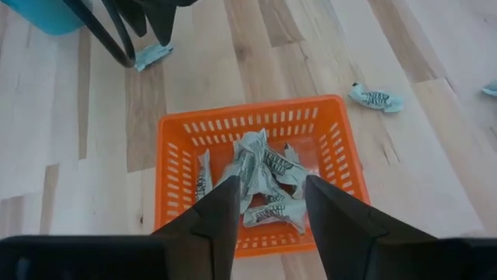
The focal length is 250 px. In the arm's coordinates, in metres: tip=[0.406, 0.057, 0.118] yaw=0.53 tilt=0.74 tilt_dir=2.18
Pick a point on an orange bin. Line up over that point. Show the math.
Orange bin: pixel (304, 121)
Spot straight below the gripper: (271, 211)
Error right in the image ≈ 0.032 m
Error up in the image ≈ 0.079 m
Image right, in the arm's axes = (cos(yaw), sin(yaw)) = (cos(0.53), sin(0.53)) = (0.863, 0.506)
Image up, in the arm's axes = (-sin(yaw), cos(yaw)) = (-0.506, 0.863)
Move = error right × image right + error up × image up = 0.032 × (0.863, 0.506) + 0.079 × (-0.506, 0.863) = (-0.012, 0.084) m
Goal = tip + move = (0.406, 0.057) + (-0.012, 0.084) = (0.394, 0.141) m
Length of the move = √((-0.012)² + 0.084²) = 0.085 m
Lined up to begin with (within 0.02 m)? 0.085 ≥ 0.02, so no
